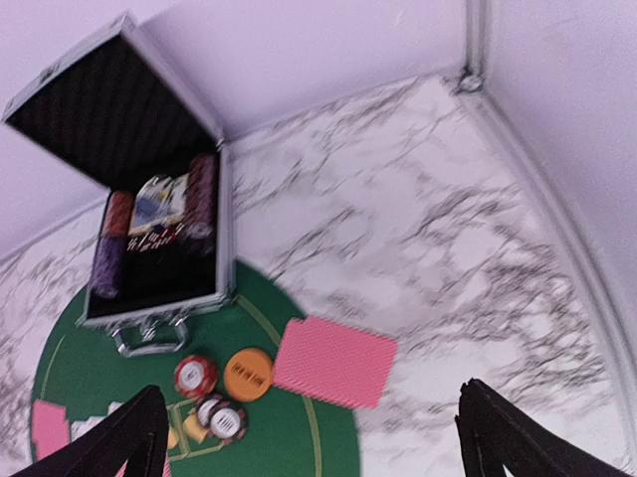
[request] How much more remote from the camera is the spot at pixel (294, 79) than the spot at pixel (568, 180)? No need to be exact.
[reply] 104 millimeters
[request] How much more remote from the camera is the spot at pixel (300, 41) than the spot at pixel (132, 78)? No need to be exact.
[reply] 86 millimeters
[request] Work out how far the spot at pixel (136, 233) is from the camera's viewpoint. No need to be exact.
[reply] 403 millimeters
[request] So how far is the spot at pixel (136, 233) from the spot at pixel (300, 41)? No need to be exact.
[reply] 316 millimeters
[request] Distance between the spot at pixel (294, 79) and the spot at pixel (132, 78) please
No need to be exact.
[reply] 212 millimeters
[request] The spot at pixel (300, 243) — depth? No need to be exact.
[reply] 356 millimeters
